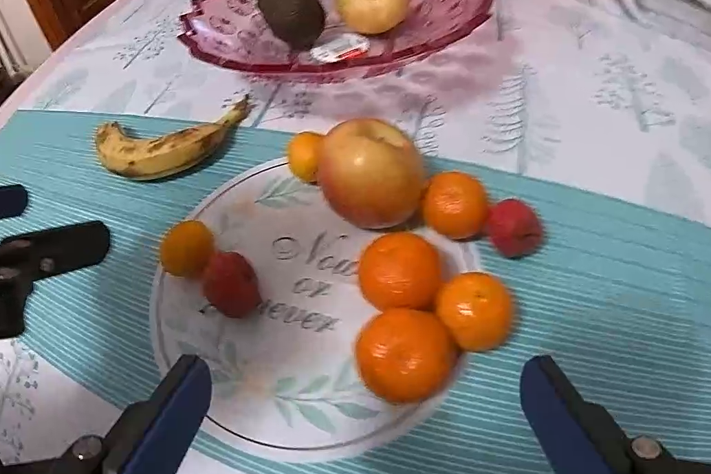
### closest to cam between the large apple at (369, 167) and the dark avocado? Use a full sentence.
In the comparison between the large apple at (369, 167) and the dark avocado, the closer to the camera is the large apple.

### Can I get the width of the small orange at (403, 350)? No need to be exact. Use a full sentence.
To grasp the small orange at (403, 350), the gripper must open about 4 centimeters.

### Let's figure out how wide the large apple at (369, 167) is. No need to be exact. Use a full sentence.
The large apple at (369, 167) measures 6 centimeters across.

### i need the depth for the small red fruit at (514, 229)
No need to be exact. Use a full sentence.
The camera is separated from the small red fruit at (514, 229) by 22 centimeters.

